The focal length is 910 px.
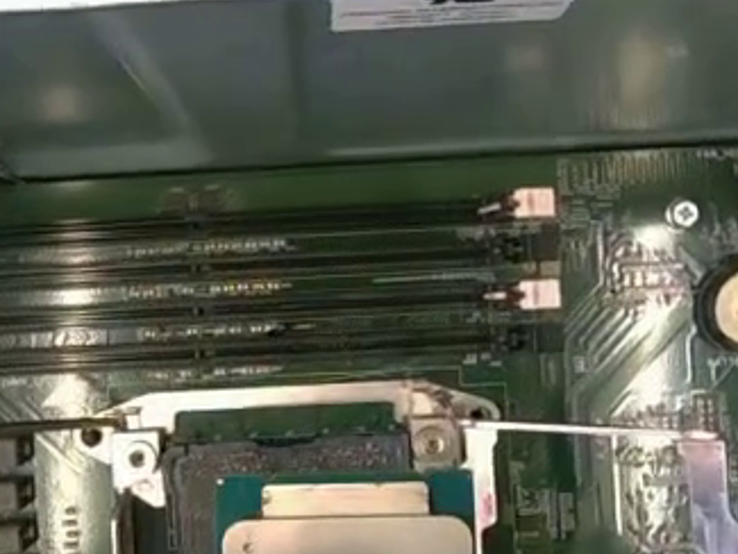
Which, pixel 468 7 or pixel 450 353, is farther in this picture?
pixel 450 353

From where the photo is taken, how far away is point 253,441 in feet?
0.70

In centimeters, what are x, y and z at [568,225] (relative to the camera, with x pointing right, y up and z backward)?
(4.8, 1.2, -22.4)

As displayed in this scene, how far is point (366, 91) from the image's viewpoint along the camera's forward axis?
0.16m

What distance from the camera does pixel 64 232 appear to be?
21.5cm

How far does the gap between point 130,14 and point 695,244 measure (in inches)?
6.40

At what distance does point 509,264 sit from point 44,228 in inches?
4.43

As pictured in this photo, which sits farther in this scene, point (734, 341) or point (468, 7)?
point (734, 341)

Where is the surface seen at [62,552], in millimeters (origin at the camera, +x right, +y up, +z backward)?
(-75, -67, -214)

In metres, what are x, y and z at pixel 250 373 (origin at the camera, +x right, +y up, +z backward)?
(-0.029, -0.023, -0.217)

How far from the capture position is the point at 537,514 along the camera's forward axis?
0.728ft

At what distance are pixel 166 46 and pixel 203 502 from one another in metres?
0.13

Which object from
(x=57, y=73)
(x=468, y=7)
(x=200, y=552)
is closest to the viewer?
(x=468, y=7)

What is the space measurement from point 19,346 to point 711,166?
6.87 inches

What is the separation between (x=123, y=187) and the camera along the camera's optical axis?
0.22 metres

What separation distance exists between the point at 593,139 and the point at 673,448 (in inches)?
3.03

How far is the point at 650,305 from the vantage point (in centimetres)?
22.5

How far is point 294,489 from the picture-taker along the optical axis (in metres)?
0.16

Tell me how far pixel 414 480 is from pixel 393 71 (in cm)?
7.0

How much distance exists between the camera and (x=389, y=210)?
0.22 m

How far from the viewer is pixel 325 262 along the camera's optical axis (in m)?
0.22

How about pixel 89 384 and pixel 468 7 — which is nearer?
pixel 468 7

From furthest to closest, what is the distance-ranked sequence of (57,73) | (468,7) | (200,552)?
(200,552) → (57,73) → (468,7)
